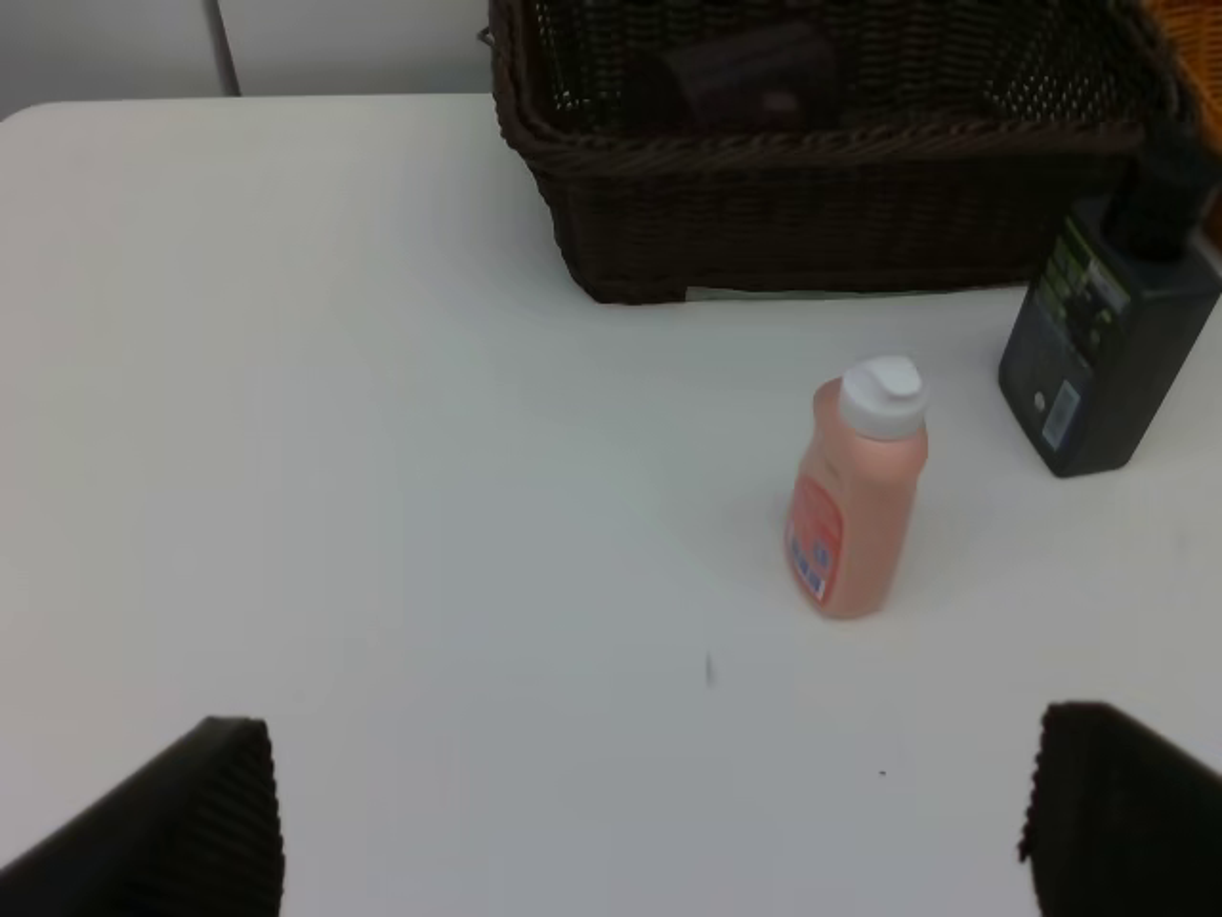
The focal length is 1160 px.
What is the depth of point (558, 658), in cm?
43.2
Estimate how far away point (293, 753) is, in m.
0.405
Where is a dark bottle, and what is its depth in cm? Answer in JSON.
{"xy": [1121, 297], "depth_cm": 42.7}
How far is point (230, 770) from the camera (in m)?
0.101
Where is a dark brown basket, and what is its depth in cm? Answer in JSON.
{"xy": [1033, 104], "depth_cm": 64.3}
